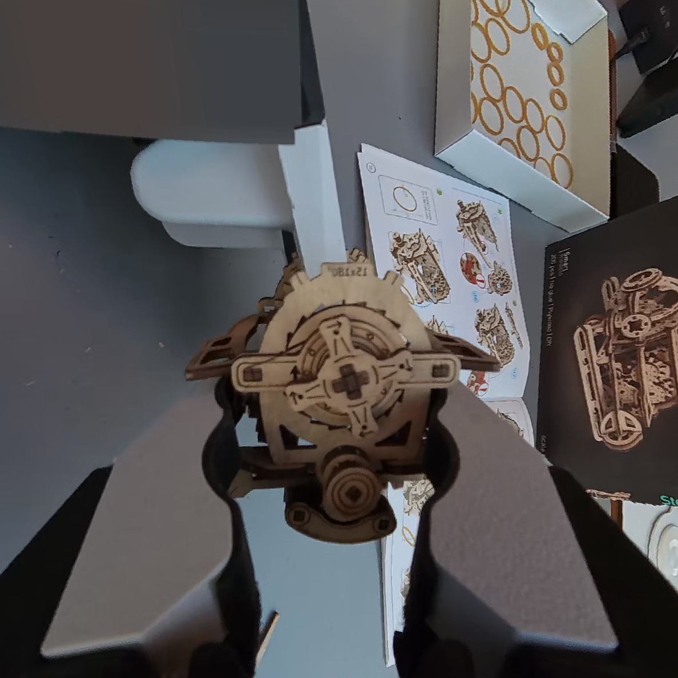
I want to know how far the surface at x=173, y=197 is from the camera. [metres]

0.146 m

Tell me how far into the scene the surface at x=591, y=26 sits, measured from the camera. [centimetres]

44.5 cm

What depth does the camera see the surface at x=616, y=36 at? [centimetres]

52.5 cm

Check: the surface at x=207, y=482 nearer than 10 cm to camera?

yes

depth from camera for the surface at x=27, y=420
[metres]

0.171 m

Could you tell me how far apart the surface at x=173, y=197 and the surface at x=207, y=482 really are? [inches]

3.7 in

